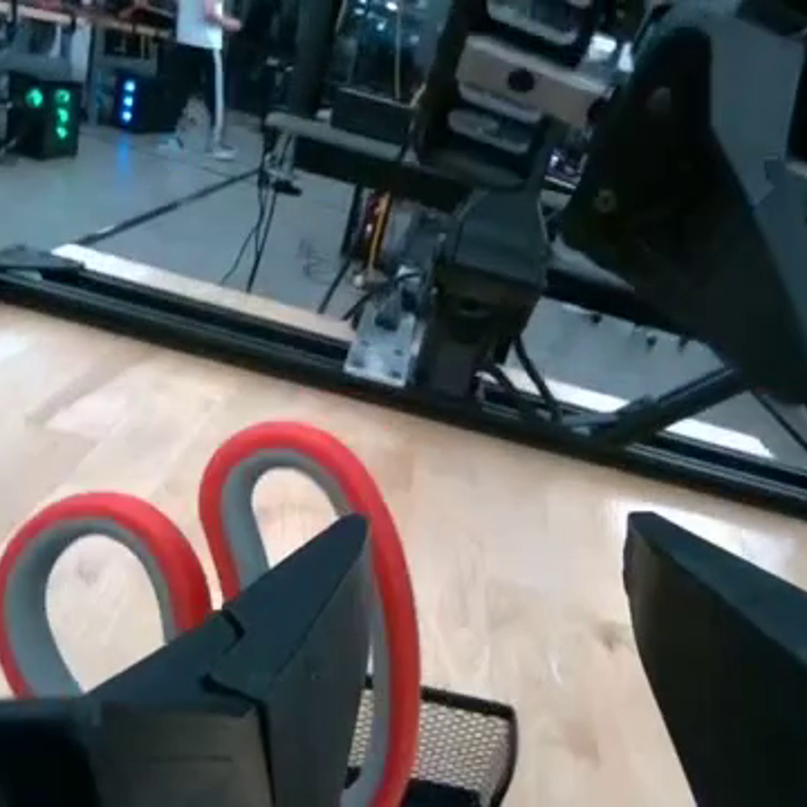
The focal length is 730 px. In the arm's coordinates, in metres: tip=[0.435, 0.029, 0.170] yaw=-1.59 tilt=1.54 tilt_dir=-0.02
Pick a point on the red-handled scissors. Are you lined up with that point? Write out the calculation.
Red-handled scissors: pixel (272, 447)
Spot straight below the gripper: (432, 704)
Error right in the image ≈ -0.036 m
Error up in the image ≈ 0.016 m
Image right, in the arm's axes = (cos(yaw), sin(yaw)) = (cos(-1.59), sin(-1.59)) = (-0.019, -1.000)
Image up, in the arm's axes = (-sin(yaw), cos(yaw)) = (1.000, -0.019)
Move = error right × image right + error up × image up = -0.036 × (-0.019, -1.000) + 0.016 × (1.000, -0.019) = (0.017, 0.036) m
Goal = tip + move = (0.435, 0.029) + (0.017, 0.036) = (0.452, 0.065) m
Distance to move = √(0.017² + 0.036²) = 0.040 m
Lined up (within 0.02 m)? 0.040 ≥ 0.02, so no
